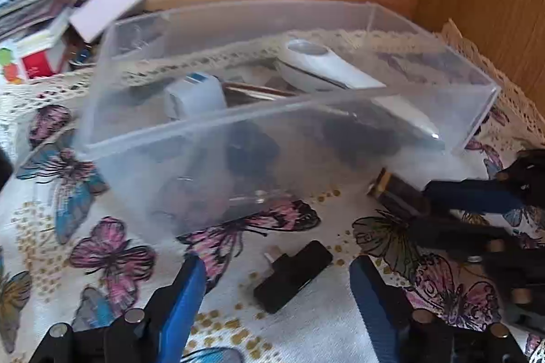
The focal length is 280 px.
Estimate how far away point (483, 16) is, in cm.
26.4
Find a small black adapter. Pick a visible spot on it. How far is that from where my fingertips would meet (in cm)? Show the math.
Where the fingertips would meet: pixel (277, 262), depth ≈ 13.1 cm
Small black adapter: pixel (292, 275), depth ≈ 13.1 cm
Ahead = object depth - fingertip depth = 13.1 - 13.1 = 0.0 cm
Right of the fingertips ≈ 0.7 cm
Down from the fingertips ≈ 0.7 cm
Distance = sqrt(ahead^2 + right^2 + down^2) = sqrt(0.0^2 + 0.7^2 + 0.7^2) = 1.0 cm
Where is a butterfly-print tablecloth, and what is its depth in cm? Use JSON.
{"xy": [305, 332], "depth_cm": 11.6}
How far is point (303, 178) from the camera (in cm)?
14.4
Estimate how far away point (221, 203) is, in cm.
13.2
